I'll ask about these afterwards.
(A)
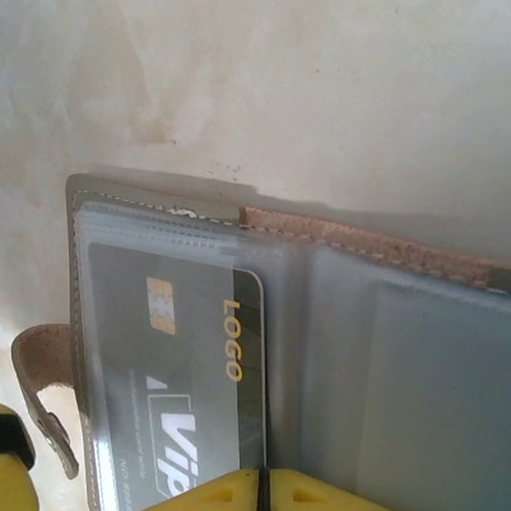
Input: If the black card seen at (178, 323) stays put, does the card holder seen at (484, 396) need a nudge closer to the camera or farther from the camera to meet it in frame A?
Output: farther
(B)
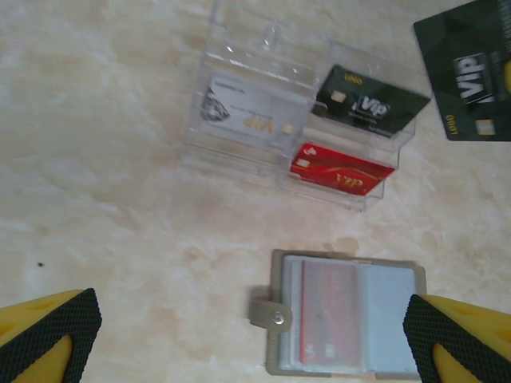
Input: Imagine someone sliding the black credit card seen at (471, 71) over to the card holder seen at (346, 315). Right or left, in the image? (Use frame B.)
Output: left
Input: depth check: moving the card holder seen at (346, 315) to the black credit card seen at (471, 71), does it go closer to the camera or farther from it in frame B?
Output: closer
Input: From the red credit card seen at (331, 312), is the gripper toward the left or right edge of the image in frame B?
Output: left
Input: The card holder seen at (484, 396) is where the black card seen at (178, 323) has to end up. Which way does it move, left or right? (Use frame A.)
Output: right
